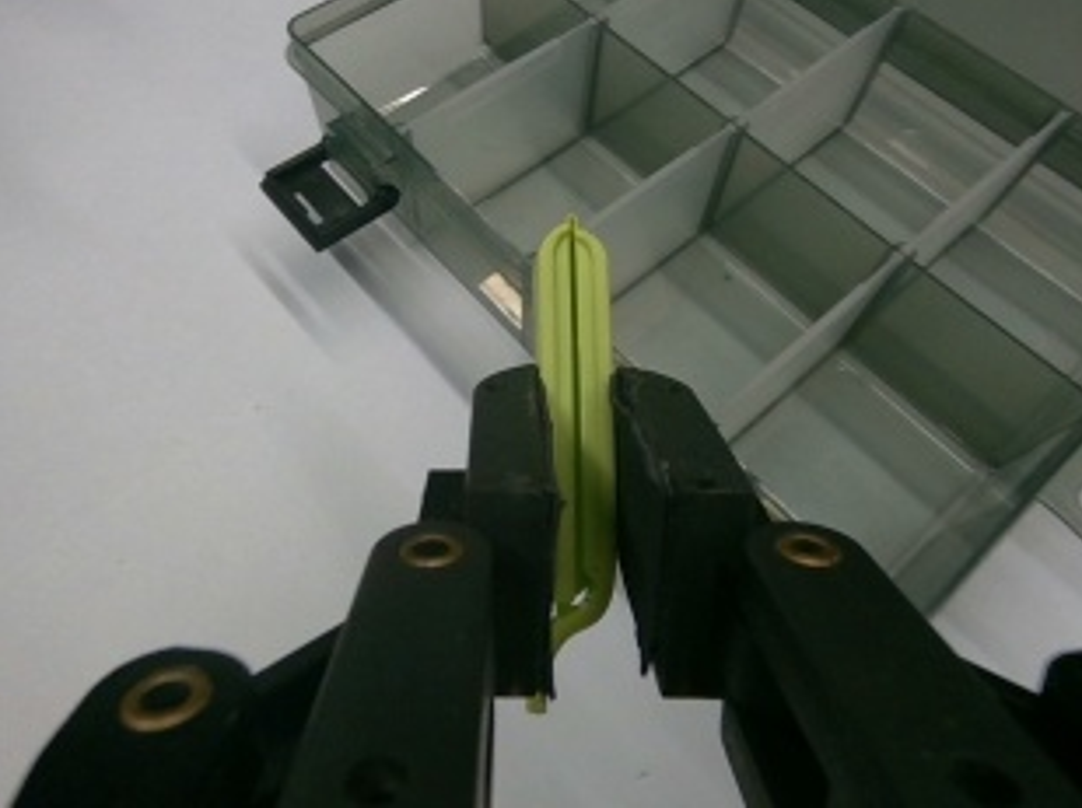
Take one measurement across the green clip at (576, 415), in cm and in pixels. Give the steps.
Real span ~ 4.7 cm
Edges: (567, 218), (587, 627)
Span in pixels = sqrt((587 - 567)**2 + (627 - 218)**2) = 409 px
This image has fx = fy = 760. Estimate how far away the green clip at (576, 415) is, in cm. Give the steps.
Distance = focal length * real span / span in pixels = 760 * 4.7 / 409 = 8.7 cm
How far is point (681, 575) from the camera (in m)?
0.074
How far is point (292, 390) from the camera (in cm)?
19.3
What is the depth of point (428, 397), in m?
0.192
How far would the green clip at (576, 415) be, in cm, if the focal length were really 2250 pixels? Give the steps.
Distance = focal length * real span / span in pixels = 2250 * 4.7 / 409 = 25.9 cm
